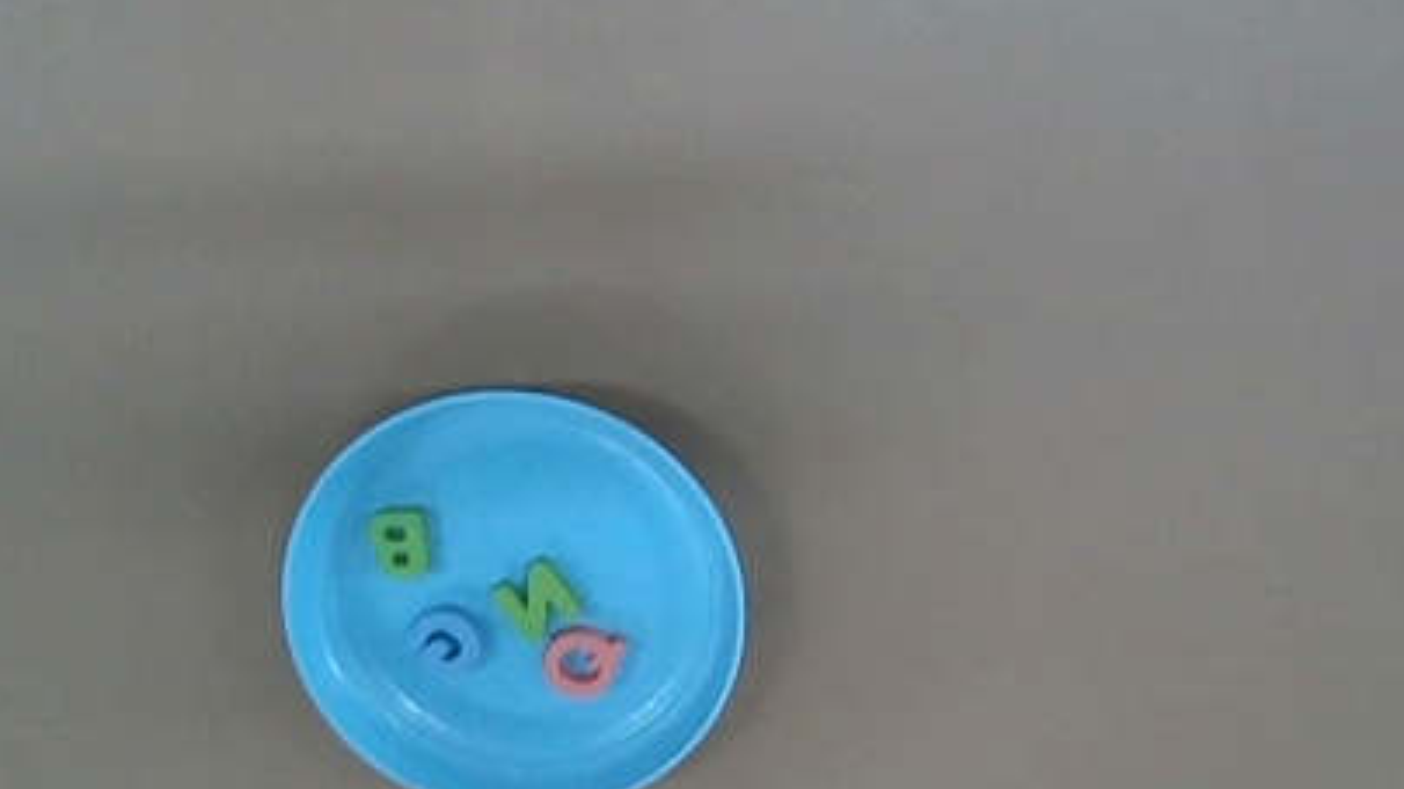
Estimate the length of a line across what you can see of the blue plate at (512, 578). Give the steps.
Physical size: about 19.5 cm
Edges: (286, 603), (741, 603)
Size in pixels = 741 - 286 = 455 px
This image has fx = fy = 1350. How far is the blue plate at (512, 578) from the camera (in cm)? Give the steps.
Distance from the camera = focal length * physical size / size in pixels = 1350 * 19.5 / 455 = 57.9 cm
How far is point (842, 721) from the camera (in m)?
0.61
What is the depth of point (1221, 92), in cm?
53.8
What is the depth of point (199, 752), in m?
0.62
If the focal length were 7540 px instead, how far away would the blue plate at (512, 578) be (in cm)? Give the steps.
Distance from the camera = focal length * physical size / size in pixels = 7540 * 19.5 / 455 = 323.1 cm
